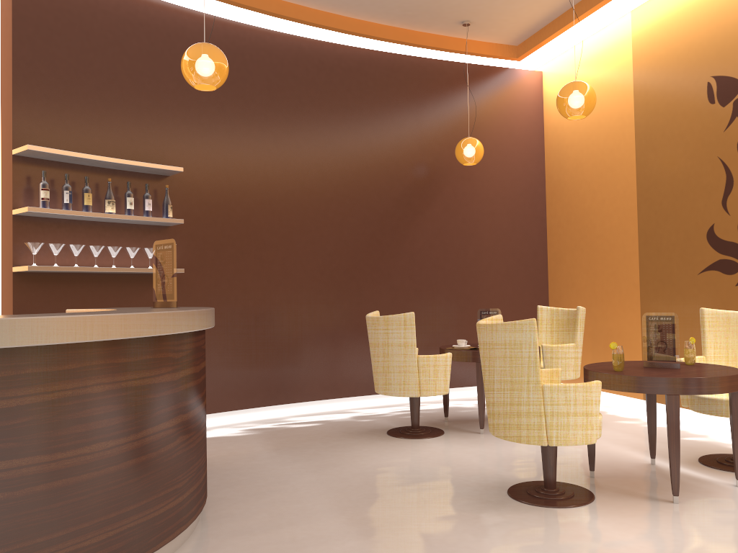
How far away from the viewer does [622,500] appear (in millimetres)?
3500

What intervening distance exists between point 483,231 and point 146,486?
5.37 m

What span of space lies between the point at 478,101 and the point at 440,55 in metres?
0.68

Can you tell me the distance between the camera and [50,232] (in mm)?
4914

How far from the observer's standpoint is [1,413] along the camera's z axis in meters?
2.16

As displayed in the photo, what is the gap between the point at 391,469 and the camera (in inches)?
166

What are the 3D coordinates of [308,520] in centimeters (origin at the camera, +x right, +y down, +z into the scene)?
(-31, 126, 328)

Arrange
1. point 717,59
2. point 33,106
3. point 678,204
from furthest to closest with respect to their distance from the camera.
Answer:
point 678,204 > point 717,59 > point 33,106

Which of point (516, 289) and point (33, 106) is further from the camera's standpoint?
point (516, 289)

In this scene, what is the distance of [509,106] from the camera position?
750cm

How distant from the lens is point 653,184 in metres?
5.97

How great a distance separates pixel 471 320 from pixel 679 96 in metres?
3.06

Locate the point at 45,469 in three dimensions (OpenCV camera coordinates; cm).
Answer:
(-114, 68, 226)

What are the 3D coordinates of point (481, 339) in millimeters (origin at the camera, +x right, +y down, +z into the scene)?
(633, 356, 3608)

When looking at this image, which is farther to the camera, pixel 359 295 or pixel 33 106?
pixel 359 295

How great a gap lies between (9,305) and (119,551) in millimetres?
2912

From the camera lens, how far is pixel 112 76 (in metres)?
5.32

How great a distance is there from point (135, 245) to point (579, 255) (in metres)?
4.59

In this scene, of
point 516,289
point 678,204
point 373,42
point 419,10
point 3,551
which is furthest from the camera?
point 516,289

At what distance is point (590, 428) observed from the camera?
3336 millimetres

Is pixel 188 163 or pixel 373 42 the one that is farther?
pixel 373 42

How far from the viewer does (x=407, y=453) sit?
462cm

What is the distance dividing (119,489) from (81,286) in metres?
2.97
